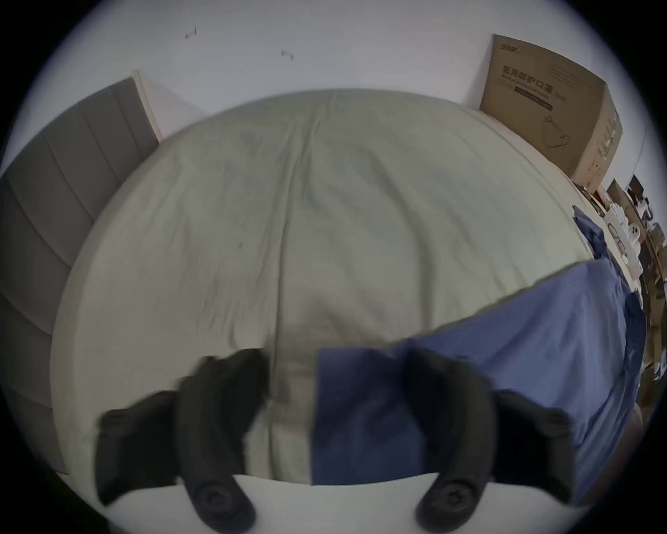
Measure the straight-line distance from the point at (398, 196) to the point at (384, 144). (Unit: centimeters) About 12.0 centimeters apart.
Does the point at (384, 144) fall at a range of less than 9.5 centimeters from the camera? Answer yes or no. No.
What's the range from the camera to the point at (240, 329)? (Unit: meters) It's 0.106 meters away.
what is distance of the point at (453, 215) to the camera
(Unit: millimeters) The depth is 148 millimeters.
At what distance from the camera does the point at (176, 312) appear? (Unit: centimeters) The camera is 11.1 centimeters from the point at (176, 312).
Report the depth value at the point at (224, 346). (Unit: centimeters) I'd say 10.0 centimeters.
